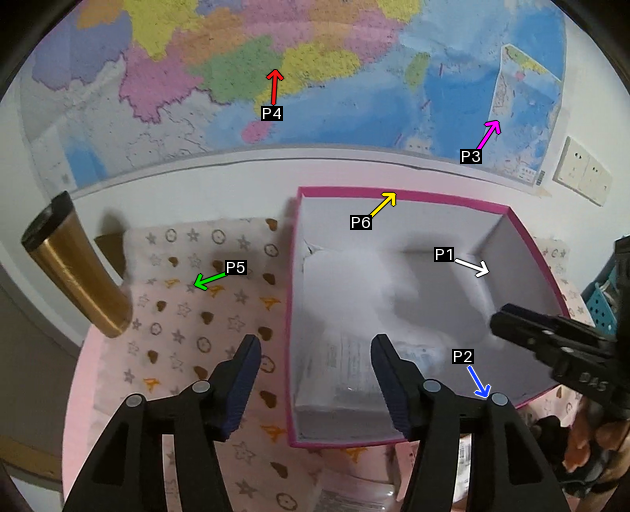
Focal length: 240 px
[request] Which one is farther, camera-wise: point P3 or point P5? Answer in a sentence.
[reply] Comparing point P3 with point P5, the object at greater depth is point P5.
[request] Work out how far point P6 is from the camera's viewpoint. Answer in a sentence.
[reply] From the lens, point P6 is about 26 cm away.
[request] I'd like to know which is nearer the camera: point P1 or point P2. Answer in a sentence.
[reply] Comparing point P1 with point P2, the nearer to the camera is point P2.
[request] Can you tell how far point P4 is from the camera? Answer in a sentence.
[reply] Point P4 sits 18 cm from the camera.
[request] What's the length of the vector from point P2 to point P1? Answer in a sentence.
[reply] The Euclidean distance from point P2 to point P1 measures 20 cm.
